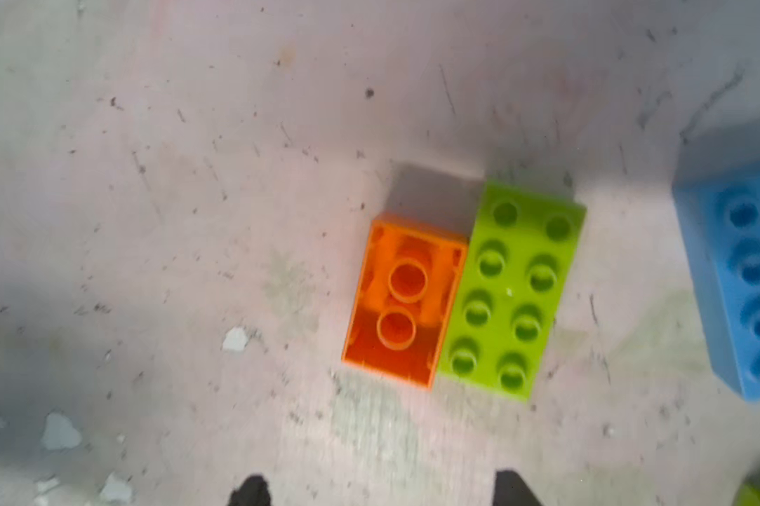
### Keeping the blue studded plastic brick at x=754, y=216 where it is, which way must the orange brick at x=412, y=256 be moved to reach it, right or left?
right

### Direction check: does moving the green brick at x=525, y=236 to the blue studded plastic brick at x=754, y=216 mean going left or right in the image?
right

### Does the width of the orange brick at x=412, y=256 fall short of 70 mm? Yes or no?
yes

